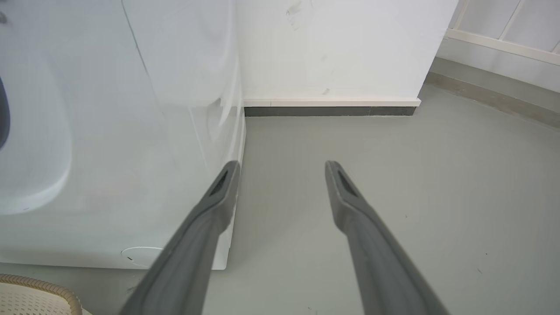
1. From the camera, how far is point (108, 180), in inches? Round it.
Around 9 inches.
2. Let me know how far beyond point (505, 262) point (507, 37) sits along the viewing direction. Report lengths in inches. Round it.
Around 21 inches.
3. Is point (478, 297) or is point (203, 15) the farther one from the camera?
Point (478, 297).
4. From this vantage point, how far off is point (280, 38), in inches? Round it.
Around 27 inches.
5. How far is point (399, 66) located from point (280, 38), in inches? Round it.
Around 17 inches.
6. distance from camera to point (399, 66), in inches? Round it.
Around 29 inches.
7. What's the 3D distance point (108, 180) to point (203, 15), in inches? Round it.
Around 10 inches.
